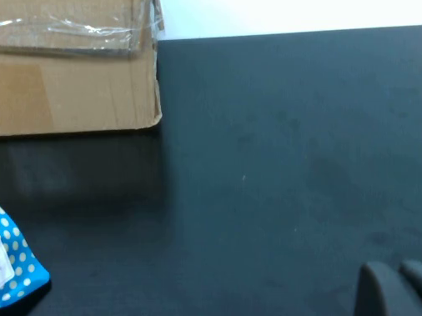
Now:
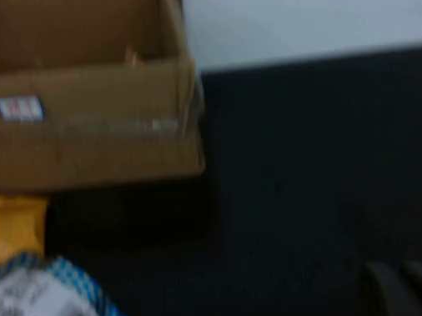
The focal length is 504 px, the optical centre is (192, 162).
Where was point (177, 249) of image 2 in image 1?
[121, 201]
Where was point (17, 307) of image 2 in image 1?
out of view
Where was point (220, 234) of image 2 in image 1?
[175, 188]
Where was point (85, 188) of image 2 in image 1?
[19, 137]
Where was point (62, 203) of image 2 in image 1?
out of view
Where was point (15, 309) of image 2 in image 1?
out of view
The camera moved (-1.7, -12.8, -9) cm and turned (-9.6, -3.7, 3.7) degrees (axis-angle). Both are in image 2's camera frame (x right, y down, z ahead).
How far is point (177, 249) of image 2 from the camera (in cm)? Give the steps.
Same point in image 1: (121, 201)
Lens distortion: small
With the camera's turn undone = (121, 201) rotated by (9.6, 3.7, -3.7) degrees = (154, 120)
Parallax in y = 120 − 249 = -129 px
Pixels from centre = 120 − 162 = -42 px
Depth = (focal length × move down − pixels from centre × move ahead) ÷ parallax = (504 × (-12.8) − (-42) × (-9)) ÷ (-129) = (-6451.2 − 378) ÷ (-129) = -6829.2 ÷ (-129) = 52.9 cm
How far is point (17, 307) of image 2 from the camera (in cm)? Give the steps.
Same point in image 1: out of view, so can't triangulate
Depth ≈ 44.1 cm
